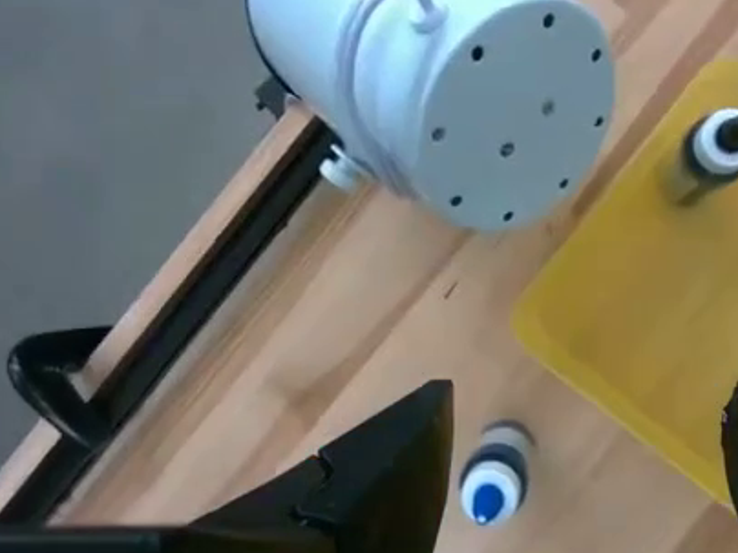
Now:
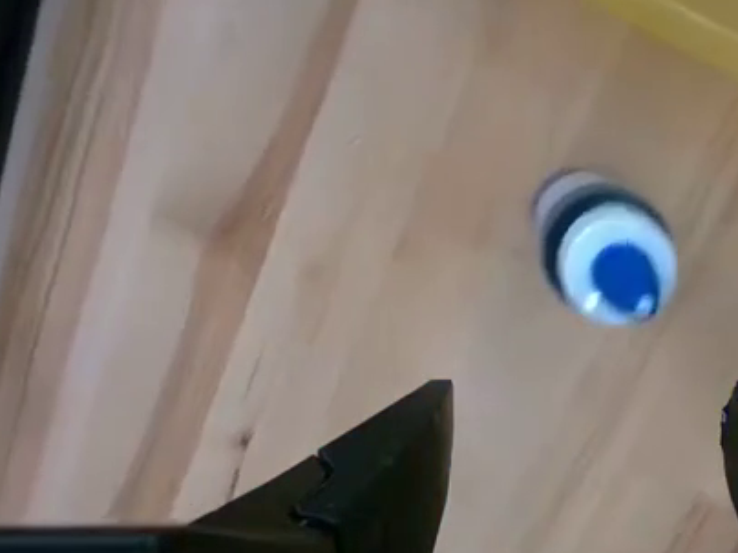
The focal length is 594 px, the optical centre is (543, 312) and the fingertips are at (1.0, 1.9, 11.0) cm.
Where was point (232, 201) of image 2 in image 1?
[312, 382]
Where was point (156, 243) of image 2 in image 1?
[260, 396]
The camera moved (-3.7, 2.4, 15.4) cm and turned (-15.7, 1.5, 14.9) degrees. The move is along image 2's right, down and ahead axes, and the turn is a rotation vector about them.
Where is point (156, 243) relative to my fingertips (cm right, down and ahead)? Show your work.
Match in image 1: (260, 396)
Lens distortion: small
Corrected for the turn = (260, 396) rotated by (15.7, -1.5, -14.9) degrees = (256, 306)
Parallax in x = 256 - 156 = 100 px
Pixels from centre = 256 - 543 = -287 px
Depth = (focal length · move right - pixels from centre · move ahead) / parallax = (594 · (-3.7) - (-287) · 15.4) / 100 = (-2197.8 - (-4419.8)) / 100 = 2222 / 100 = 22.2 cm
Right of the camera ≈ -14.7 cm
Down from the camera ≈ -2.6 cm
From the fingertips = (right, down, depth) - fingertips = (-14.7, -2.6, 22.2) - (1.0, 1.9, 11.0) = (-15.7, -4.5, 11.2) cm
Would the fingertips close on that exact spot? no
